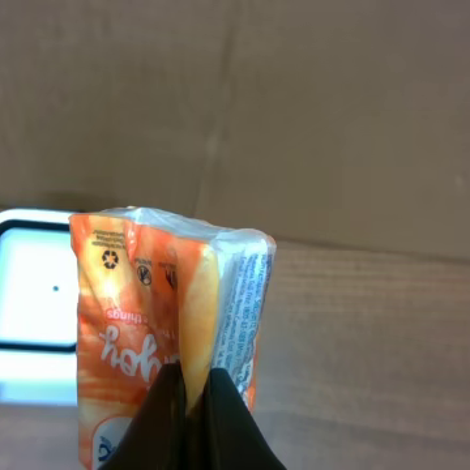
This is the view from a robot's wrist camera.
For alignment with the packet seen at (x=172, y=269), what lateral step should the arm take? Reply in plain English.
Maybe 0.6 centimeters to the left.
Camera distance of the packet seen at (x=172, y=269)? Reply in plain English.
About 9.4 centimeters.
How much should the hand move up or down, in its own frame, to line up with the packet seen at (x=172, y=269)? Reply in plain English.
Roughly 2.5 centimeters up.
